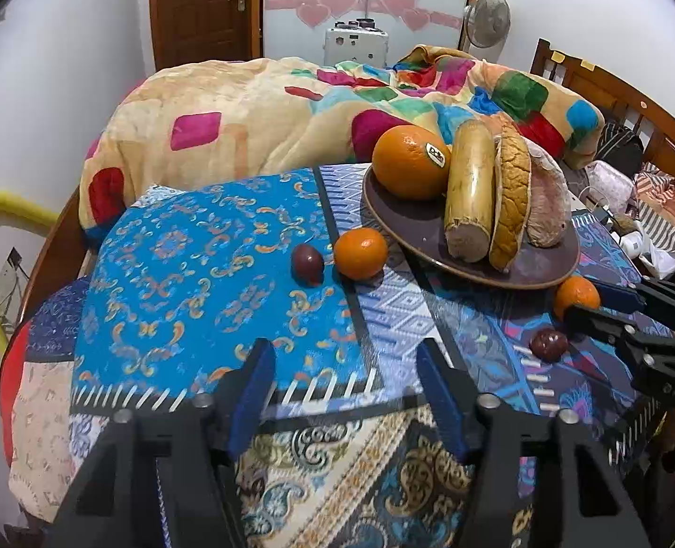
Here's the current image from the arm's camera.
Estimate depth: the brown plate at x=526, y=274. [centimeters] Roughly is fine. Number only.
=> 17
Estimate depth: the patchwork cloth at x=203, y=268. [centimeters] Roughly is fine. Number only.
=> 18
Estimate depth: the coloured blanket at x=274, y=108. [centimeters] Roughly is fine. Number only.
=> 44
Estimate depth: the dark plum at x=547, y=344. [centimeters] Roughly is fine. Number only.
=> 14
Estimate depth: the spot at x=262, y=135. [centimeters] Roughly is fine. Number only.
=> 41
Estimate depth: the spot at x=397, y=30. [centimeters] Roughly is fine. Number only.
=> 144
